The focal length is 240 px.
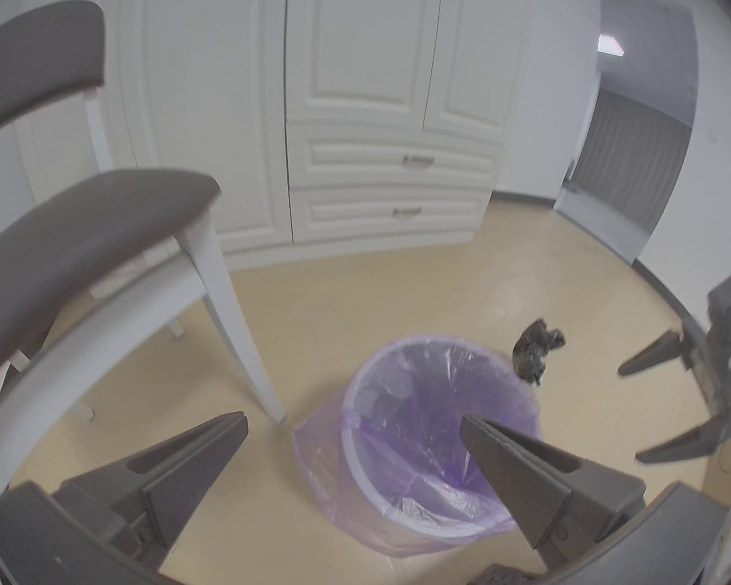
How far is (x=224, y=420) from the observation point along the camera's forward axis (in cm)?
7.6

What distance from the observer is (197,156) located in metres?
0.462

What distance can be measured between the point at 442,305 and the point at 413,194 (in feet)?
1.249

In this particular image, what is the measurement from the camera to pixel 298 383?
47.4 centimetres

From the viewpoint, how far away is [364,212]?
756mm

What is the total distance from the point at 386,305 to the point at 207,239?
1.837 ft

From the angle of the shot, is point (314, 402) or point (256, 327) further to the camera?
point (256, 327)

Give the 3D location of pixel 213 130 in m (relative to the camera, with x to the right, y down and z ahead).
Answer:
(-0.361, -0.400, 0.438)

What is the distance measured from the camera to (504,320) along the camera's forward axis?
2.246 ft

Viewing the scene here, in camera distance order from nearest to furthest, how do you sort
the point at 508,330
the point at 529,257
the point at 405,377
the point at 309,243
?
the point at 405,377, the point at 508,330, the point at 309,243, the point at 529,257

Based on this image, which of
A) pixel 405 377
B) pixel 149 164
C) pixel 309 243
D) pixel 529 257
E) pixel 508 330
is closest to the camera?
pixel 405 377

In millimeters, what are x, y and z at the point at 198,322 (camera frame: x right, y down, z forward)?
(-458, 80, 554)

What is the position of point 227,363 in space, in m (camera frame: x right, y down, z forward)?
(-0.321, 0.164, 0.481)

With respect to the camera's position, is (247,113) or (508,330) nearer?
(247,113)

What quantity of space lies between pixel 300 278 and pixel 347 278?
0.499 feet

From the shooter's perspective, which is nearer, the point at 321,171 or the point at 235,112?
the point at 235,112

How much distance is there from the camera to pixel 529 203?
182.1 centimetres

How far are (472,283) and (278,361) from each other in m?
0.681

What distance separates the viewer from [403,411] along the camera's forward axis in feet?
0.880

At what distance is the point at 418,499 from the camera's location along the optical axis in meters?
0.167

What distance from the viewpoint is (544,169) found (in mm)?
1587

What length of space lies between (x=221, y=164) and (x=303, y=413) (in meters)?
0.629

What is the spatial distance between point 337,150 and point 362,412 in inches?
24.86
